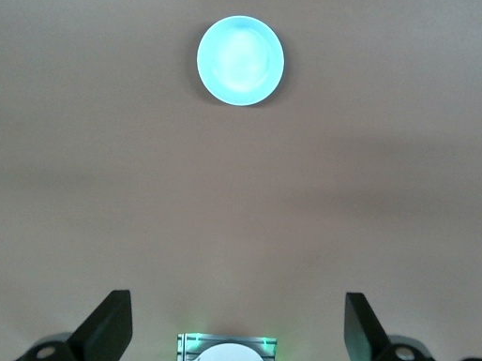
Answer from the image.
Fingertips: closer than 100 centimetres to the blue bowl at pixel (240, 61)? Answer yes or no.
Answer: yes
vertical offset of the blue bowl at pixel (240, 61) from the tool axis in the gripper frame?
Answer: up by 17.3 centimetres
